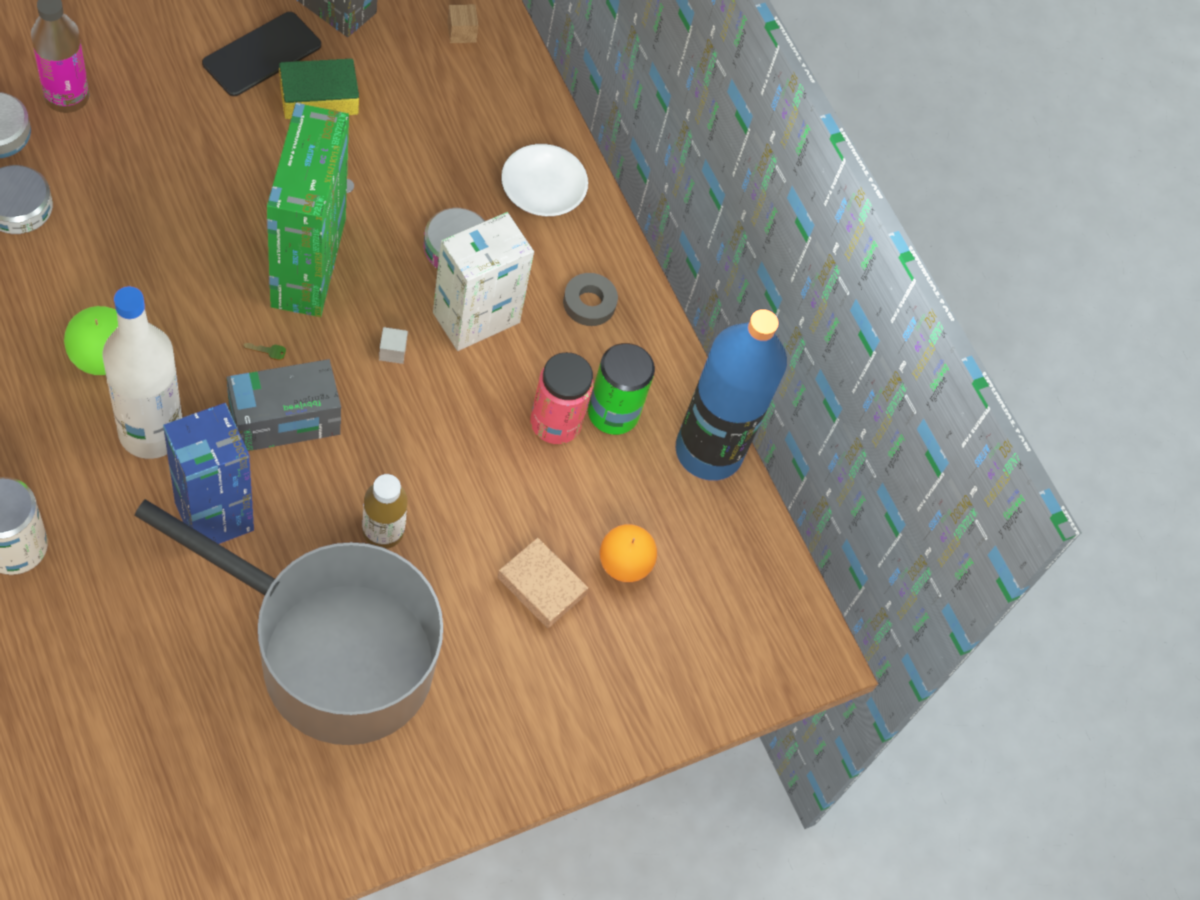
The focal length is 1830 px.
<question>Camera distance of the can near 620,388?</question>
<answer>I'd say 2.17 meters.</answer>
<question>Work out how far the box near 285,404 is from pixel 514,770.</question>
<answer>They're about 0.50 meters apart.</answer>
<question>In this picture, how far from the camera is the box near 285,404?</question>
<answer>Roughly 2.15 meters.</answer>
<question>How far is the jar near 562,398 from the can near 620,388?</question>
<answer>Around 0.07 meters.</answer>
<question>Estimate depth: the jar near 562,398.</question>
<answer>It's roughly 2.15 meters from the lens.</answer>
<question>Along the optical axis, what's the offset from pixel 346,202 to pixel 1054,81?</question>
<answer>Around 1.27 meters, I think.</answer>
